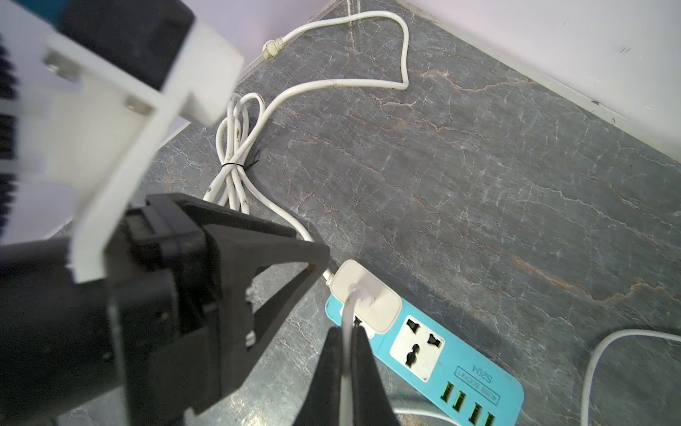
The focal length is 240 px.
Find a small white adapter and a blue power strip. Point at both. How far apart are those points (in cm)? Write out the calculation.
Small white adapter: at (388, 308), depth ~ 16.9 cm
Blue power strip: at (474, 391), depth ~ 17.0 cm
Gap in the image plane ~ 8.2 cm
Depth gap = 17.0 - 16.9 = 0.1 cm
Total distance = sqrt(gap in the image plane**2 + depth gap**2) = sqrt(8.2**2 + 0.1**2) = 8.2 cm
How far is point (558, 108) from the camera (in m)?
0.27
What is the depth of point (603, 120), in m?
0.26
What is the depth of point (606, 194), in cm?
23.5
